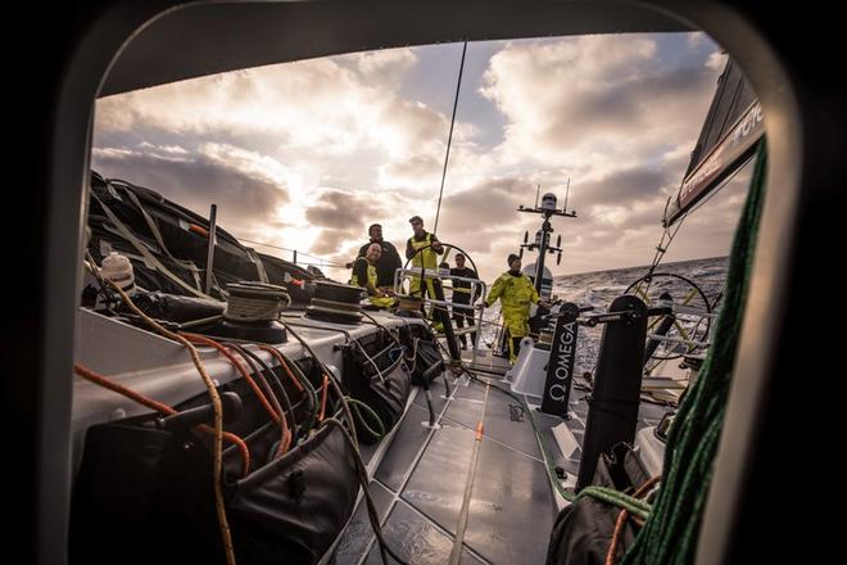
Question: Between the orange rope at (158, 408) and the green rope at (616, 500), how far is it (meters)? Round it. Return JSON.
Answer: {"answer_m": 1.8}

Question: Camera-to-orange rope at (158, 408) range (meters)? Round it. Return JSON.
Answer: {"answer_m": 1.6}

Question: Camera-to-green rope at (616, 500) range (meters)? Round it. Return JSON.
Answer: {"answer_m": 1.8}

